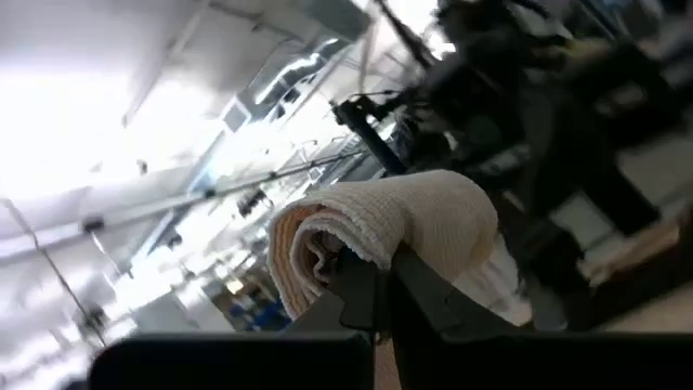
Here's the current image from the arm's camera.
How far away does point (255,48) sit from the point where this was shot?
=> 336 cm
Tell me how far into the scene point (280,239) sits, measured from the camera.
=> 12 cm
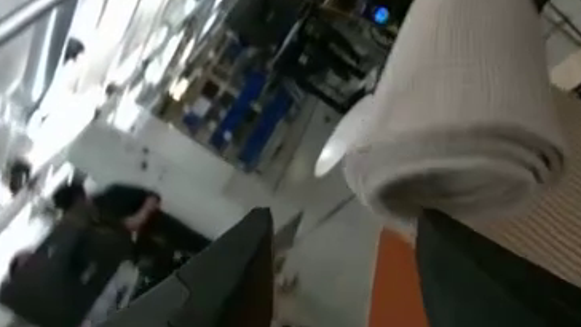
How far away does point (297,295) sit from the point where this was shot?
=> 346 cm
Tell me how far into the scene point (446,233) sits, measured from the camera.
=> 9 cm
